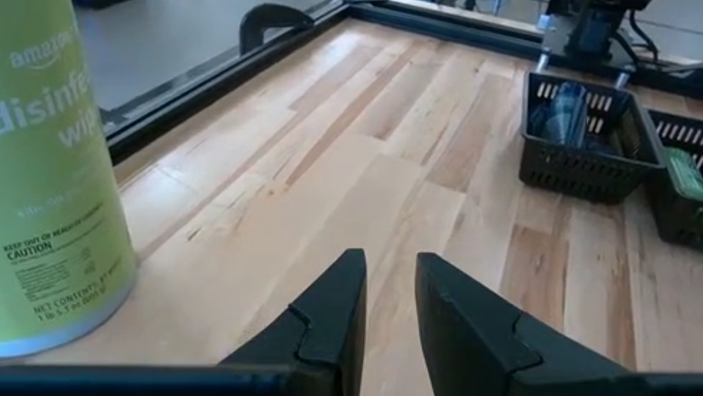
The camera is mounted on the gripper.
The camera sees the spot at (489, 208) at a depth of 392mm.
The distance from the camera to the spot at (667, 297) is 328mm.
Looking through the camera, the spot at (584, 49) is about 655mm away.
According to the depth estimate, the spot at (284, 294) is 299mm from the camera.
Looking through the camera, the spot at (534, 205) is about 400mm away.
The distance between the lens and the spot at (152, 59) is 2625mm.
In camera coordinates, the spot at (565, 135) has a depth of 417mm.
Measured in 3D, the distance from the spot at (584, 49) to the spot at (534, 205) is 377mm.
